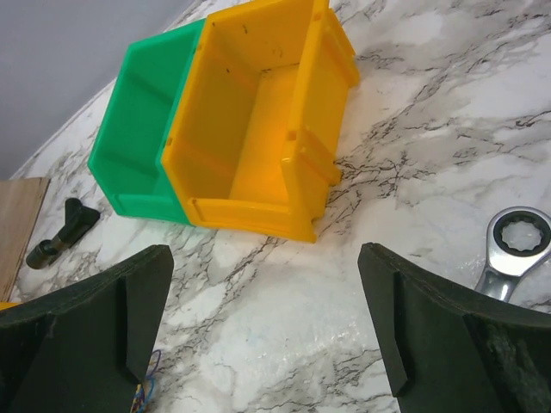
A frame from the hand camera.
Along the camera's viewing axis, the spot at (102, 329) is 9.1 cm out.
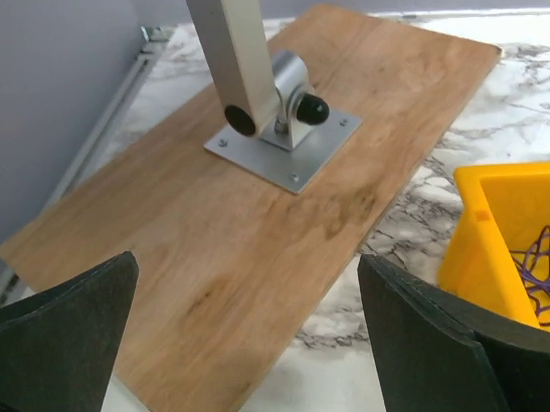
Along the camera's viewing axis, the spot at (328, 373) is 22.8 cm out.
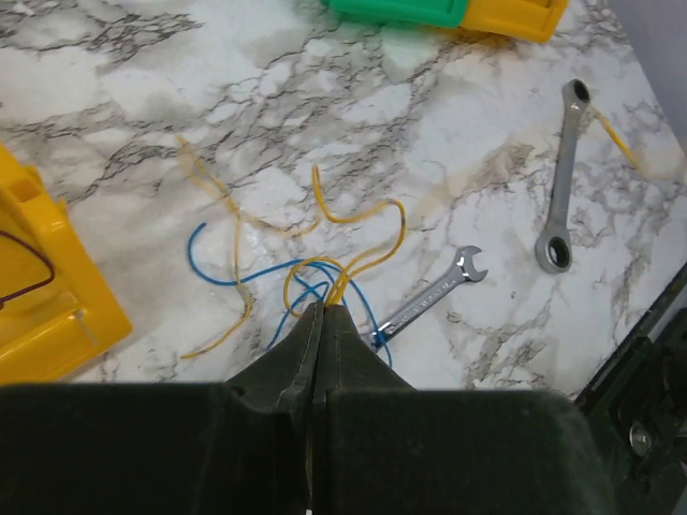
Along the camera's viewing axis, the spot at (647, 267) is 45.1 cm out.
